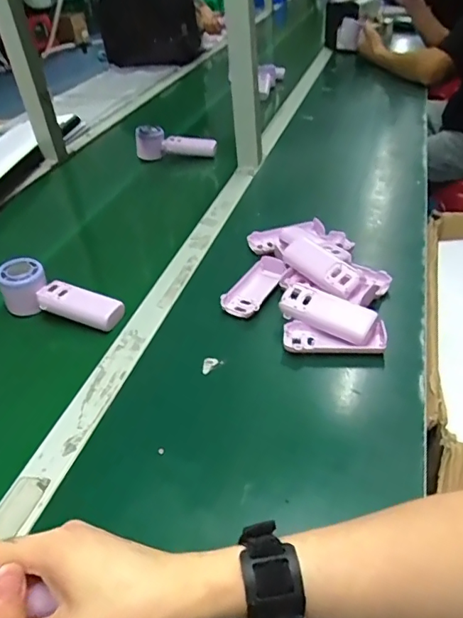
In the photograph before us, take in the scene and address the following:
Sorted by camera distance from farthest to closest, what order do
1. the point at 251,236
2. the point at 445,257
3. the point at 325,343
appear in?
the point at 445,257
the point at 251,236
the point at 325,343

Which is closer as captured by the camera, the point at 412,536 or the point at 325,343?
the point at 412,536

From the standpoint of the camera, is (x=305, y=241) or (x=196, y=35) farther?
(x=196, y=35)

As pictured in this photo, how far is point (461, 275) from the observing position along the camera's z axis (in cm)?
78.7

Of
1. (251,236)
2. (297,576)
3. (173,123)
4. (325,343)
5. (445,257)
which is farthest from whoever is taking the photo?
(173,123)

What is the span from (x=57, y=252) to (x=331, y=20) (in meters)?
1.084

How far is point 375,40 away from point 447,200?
533 millimetres

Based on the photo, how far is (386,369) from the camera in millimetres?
517

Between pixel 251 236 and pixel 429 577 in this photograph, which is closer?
pixel 429 577

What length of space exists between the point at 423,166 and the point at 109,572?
783mm

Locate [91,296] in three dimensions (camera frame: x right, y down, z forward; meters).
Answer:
(-0.171, -0.015, 0.600)

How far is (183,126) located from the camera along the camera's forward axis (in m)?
1.571

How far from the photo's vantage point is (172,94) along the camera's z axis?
150.0cm

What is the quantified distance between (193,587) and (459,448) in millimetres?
271

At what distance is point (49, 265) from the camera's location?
1197mm

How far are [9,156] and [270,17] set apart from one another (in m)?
2.024

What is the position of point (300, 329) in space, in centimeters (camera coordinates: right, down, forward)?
(7.6, 2.2, 54.7)

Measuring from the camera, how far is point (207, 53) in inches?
68.67

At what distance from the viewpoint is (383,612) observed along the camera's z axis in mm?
301

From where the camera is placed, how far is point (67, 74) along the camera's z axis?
1786mm

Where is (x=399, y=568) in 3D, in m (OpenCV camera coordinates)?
(0.101, 0.156, 0.297)

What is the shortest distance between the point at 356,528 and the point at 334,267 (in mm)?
325

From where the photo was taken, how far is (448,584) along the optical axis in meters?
0.294
